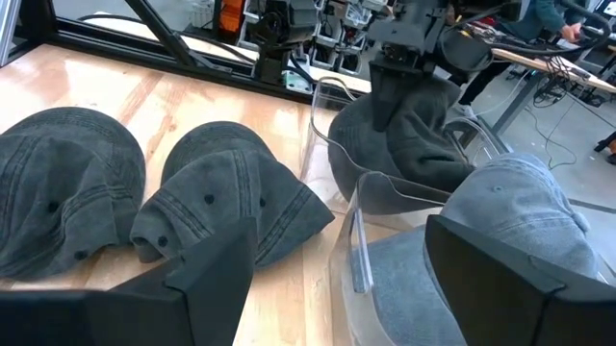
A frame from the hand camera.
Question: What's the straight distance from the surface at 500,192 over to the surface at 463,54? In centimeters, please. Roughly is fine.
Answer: I get 13 cm.

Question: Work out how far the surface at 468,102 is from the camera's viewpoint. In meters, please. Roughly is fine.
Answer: Around 2.62 m.

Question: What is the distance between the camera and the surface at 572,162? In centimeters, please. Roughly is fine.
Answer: About 272 cm.

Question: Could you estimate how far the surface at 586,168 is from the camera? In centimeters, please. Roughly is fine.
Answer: The surface at 586,168 sits about 271 cm away.

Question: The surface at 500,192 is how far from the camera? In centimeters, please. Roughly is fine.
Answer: Roughly 25 cm from the viewpoint.

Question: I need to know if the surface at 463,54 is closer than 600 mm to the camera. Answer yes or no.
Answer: Yes

